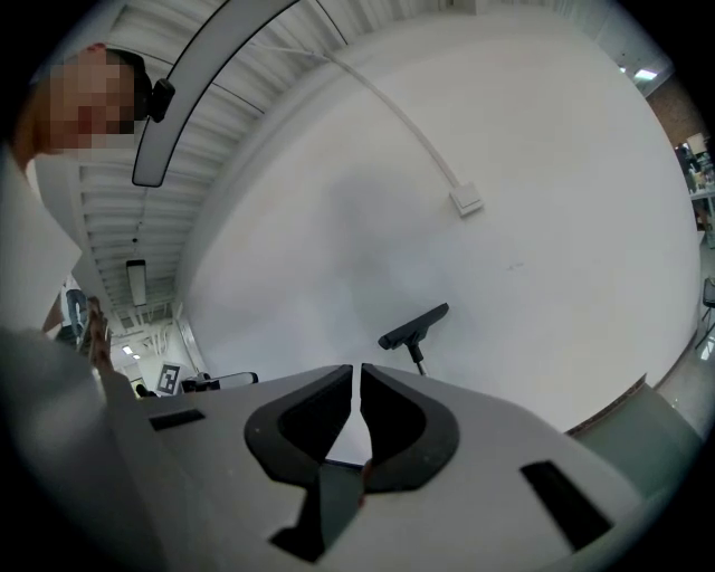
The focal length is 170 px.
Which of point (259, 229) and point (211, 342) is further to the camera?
point (211, 342)

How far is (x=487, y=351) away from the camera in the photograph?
0.510 m

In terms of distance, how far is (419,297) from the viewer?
0.596 metres

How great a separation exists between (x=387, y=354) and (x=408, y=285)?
30.7 centimetres

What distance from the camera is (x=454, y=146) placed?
461mm

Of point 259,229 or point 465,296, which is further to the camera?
point 259,229

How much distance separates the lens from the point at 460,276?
529 millimetres

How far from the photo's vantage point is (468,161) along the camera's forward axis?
1.484 feet

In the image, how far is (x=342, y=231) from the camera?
0.684m

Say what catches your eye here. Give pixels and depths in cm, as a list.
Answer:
- nozzle (416,325): 45.9 cm

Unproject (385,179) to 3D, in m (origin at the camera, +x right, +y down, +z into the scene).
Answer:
(0.111, -0.404, 0.582)

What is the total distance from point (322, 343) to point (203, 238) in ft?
5.167

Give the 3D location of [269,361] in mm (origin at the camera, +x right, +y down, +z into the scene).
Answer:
(-594, 526, 1015)

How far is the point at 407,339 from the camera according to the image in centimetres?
46.7

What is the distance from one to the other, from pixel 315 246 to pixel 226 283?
3.073ft

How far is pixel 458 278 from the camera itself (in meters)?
0.533

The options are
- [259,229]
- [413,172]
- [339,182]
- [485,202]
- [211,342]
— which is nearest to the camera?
[485,202]

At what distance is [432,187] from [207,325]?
227.3 centimetres
